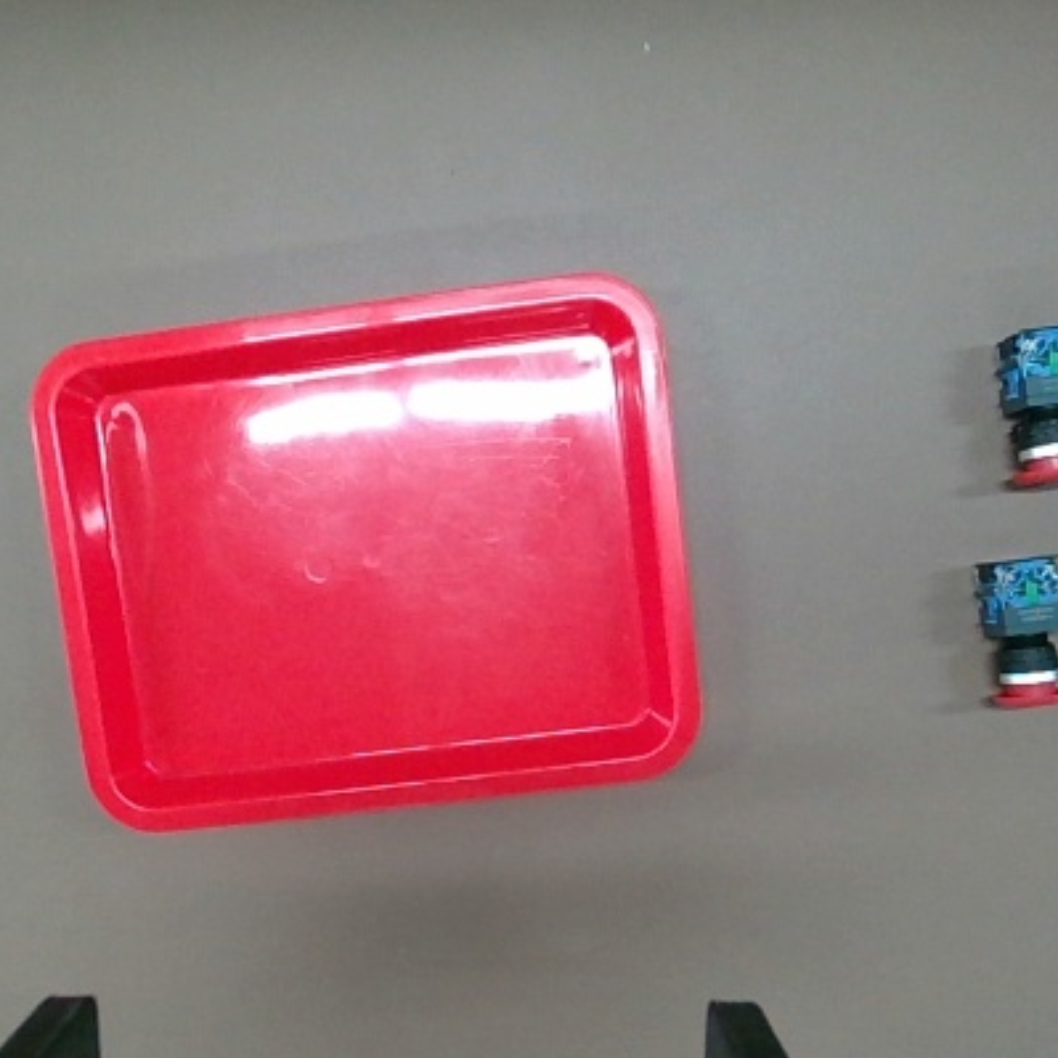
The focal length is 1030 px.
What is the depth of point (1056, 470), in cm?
52.4
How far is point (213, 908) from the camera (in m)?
0.591
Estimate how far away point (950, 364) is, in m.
0.547
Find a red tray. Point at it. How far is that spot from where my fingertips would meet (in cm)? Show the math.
Where the fingertips would meet: pixel (405, 1023), depth ~ 16.4 cm
Red tray: pixel (369, 550), depth ~ 56.7 cm
Forward = object depth - fingertip depth = 56.7 - 16.4 = 40.3 cm
Right of the fingertips ~ -4.5 cm
Down from the fingertips ~ -10.9 cm
Distance = sqrt(forward**2 + right**2 + down**2) = sqrt(40.3**2 + (-4.5)**2 + (-10.9)**2) = 42.0 cm
